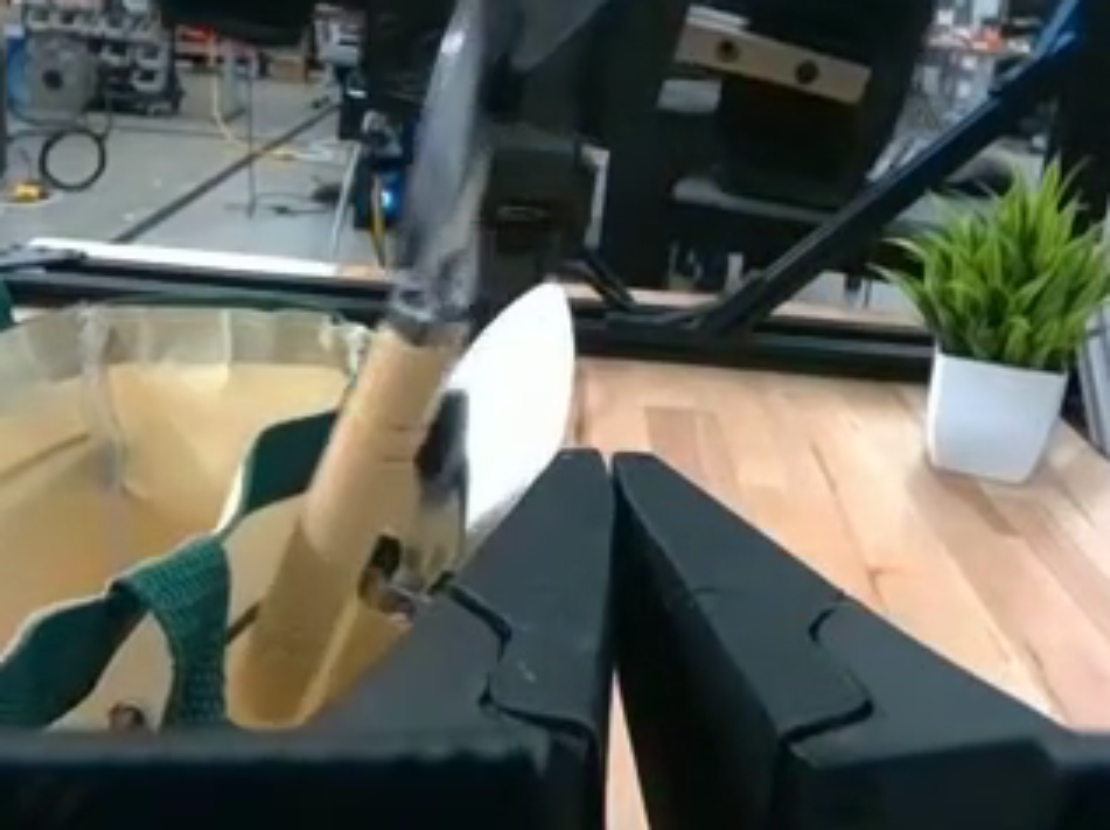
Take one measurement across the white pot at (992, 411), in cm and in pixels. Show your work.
True span ≈ 5.1 cm
Edge pixels: (930, 412), (1051, 430)
Apparent span = √((1051 - 930)² + (430 - 412)²) = 122 px
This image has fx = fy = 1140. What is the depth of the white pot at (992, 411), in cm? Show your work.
Distance from the camera = focal length · true span / apparent span = 1140 · 5.1 / 122 = 47.7 cm
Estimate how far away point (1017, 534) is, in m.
0.44
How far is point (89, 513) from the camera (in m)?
0.28
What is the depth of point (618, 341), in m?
0.60
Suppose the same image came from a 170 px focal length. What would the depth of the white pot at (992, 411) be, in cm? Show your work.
Distance from the camera = focal length · true span / apparent span = 170 · 5.1 / 122 = 7.1 cm
